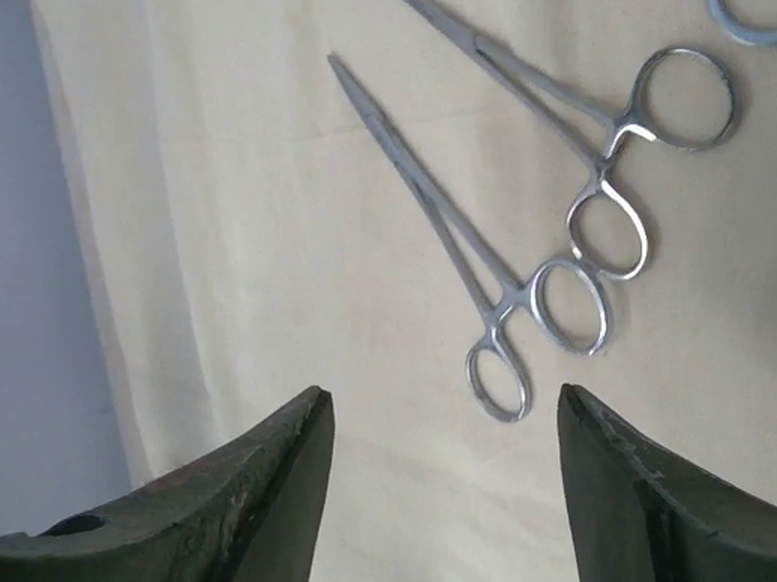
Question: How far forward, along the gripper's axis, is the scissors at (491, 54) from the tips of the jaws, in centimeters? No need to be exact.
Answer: About 10 centimetres

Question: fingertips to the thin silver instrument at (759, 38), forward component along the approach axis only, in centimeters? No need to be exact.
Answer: About 6 centimetres

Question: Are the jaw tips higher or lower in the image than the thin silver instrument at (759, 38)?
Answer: Lower

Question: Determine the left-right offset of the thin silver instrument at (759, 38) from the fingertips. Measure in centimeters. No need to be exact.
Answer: Right by 7 centimetres

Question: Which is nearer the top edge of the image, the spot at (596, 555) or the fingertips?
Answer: The fingertips

